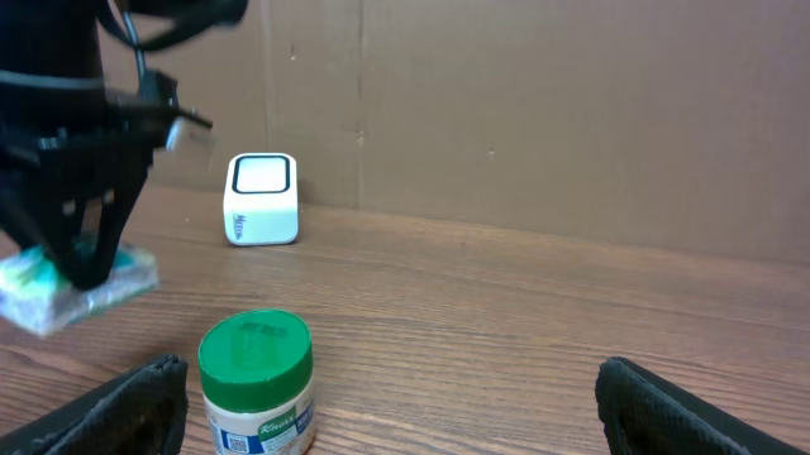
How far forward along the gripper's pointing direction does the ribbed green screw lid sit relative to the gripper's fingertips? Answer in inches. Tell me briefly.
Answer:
About 4.8 inches.
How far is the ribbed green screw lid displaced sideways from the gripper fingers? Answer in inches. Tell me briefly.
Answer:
Maybe 3.4 inches to the left.
